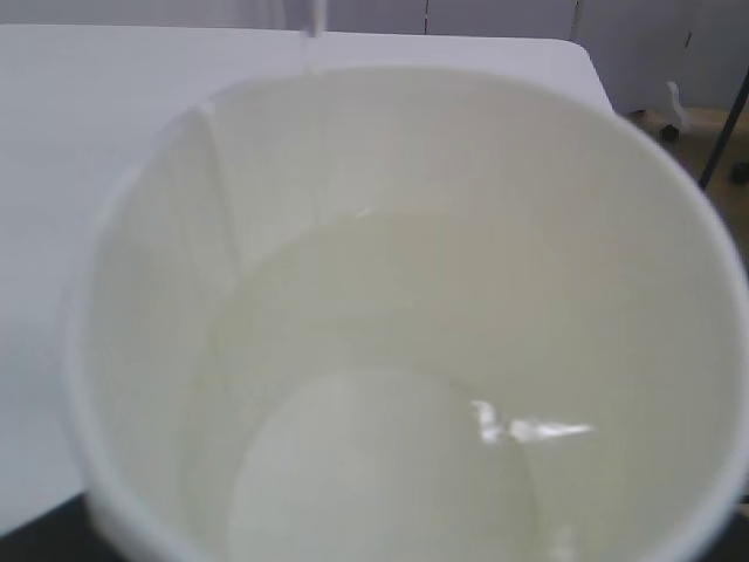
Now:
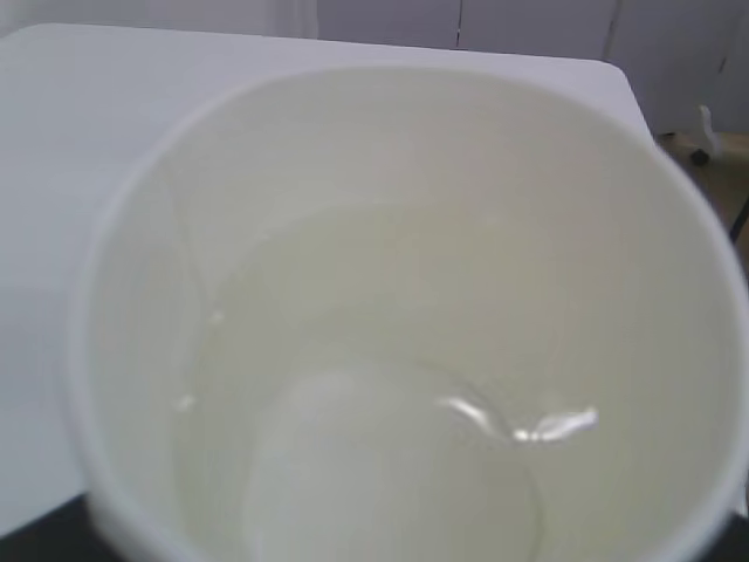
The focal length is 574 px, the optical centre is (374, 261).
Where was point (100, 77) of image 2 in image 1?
[57, 77]
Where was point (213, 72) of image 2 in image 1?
[174, 66]
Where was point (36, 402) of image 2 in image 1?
[2, 411]
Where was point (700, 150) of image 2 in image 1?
[670, 125]
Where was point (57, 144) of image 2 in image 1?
[15, 148]
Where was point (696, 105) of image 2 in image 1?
[664, 83]
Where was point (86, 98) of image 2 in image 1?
[43, 99]
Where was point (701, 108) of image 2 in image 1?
[669, 84]
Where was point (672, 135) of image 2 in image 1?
[642, 112]
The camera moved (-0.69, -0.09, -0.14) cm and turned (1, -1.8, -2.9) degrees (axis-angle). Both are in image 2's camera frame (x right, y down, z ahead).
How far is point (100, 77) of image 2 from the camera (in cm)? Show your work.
Match in image 1: (57, 77)
Lens distortion: small
Without the rotation = (57, 77) rotated by (-1, 1.8, 2.9) degrees = (91, 76)
Shift in x = 91 - 100 = -9 px, too small to triangulate
Depth ≈ 50.2 cm
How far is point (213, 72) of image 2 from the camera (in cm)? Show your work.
Match in image 1: (174, 66)
Lens distortion: small
Without the rotation = (174, 66) rotated by (-1, 1.8, 2.9) degrees = (205, 70)
Shift in x = 205 - 213 = -8 px, too small to triangulate
Depth ≈ 51.6 cm
